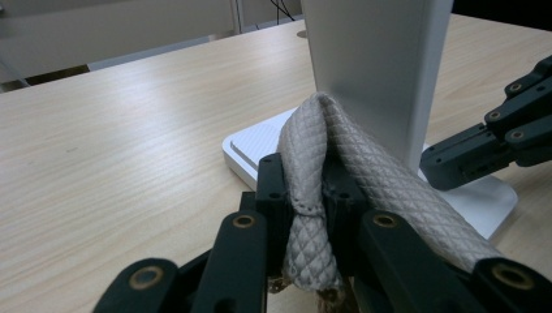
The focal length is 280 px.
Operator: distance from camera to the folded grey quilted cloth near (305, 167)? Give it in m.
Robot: Around 0.09 metres.
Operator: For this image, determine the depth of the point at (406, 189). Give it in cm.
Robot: Around 8 centimetres.
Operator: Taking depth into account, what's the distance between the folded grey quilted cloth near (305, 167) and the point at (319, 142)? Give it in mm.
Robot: Around 11 millimetres.
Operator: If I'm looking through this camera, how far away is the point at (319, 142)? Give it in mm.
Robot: Around 94 millimetres.
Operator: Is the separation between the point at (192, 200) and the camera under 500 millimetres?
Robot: Yes.
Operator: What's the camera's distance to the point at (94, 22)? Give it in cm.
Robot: Around 130 centimetres.
